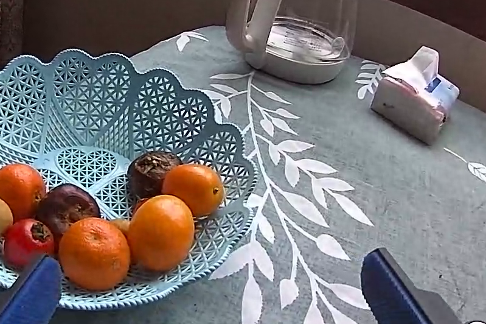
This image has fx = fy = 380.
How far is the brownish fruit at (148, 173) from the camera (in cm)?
27.6
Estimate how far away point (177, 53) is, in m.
0.447
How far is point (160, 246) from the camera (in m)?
0.195
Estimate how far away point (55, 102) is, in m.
0.284
